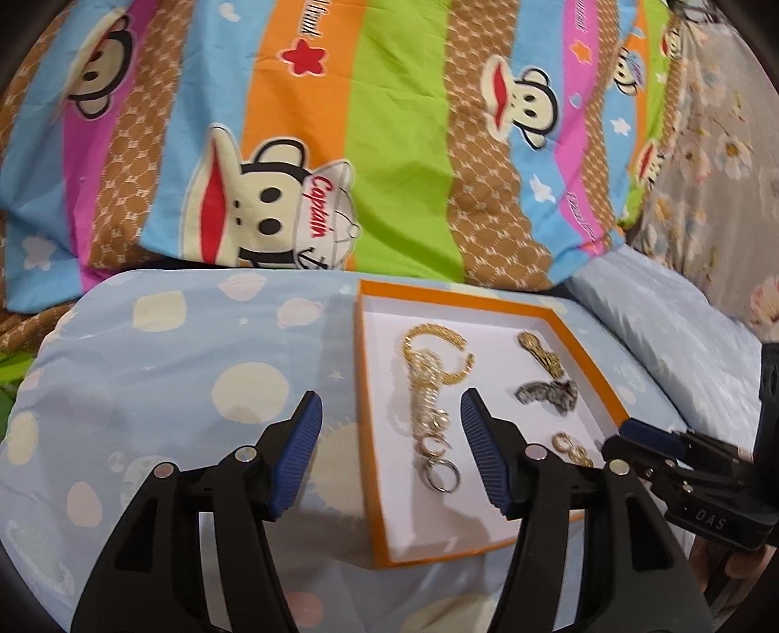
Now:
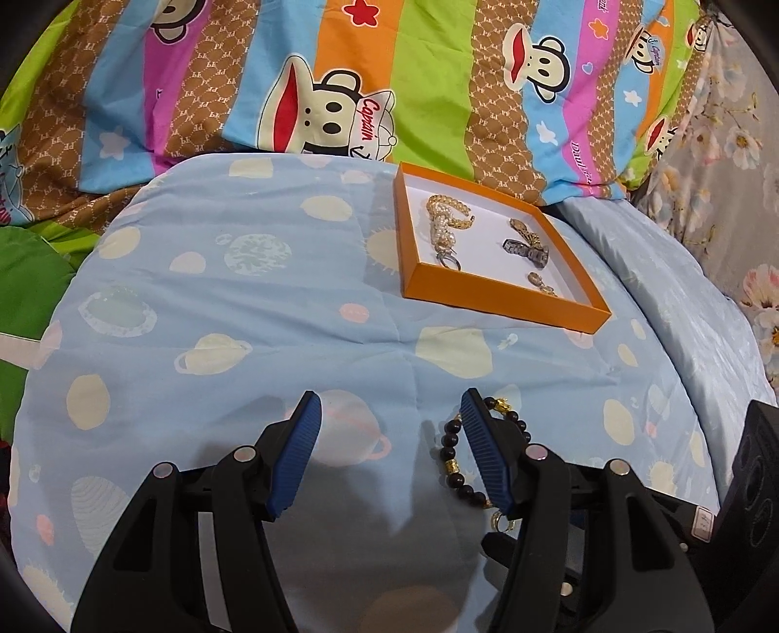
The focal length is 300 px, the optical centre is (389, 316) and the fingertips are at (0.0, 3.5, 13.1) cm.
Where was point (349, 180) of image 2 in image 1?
[289, 319]
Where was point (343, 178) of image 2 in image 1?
[280, 316]
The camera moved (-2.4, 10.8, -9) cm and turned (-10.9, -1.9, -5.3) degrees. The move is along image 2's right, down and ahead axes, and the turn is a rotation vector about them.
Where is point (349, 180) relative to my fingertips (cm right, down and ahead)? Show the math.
In image 1: (289, 319)
Lens distortion: too large to triangulate
Depth by eye ≈ 31.2 cm
Right of the camera ≈ -4.5 cm
Down from the camera ≈ -15.3 cm
From the fingertips = (right, down, depth) − fingertips = (-4.5, -15.3, 31.2) − (0.0, 3.5, 13.1) = (-4.5, -18.8, 18.1) cm
Between the fingers? no
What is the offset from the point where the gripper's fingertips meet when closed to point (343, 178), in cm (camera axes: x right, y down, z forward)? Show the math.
In image 1: (280, 316)
Lens distortion: too large to triangulate
Depth by eye ≈ 31.1 cm
Right of the camera ≈ -5.2 cm
Down from the camera ≈ -15.6 cm
From the fingertips = (right, down, depth) − fingertips = (-5.2, -15.6, 31.1) − (0.0, 3.5, 13.1) = (-5.2, -19.1, 18.0) cm
Between the fingers? no
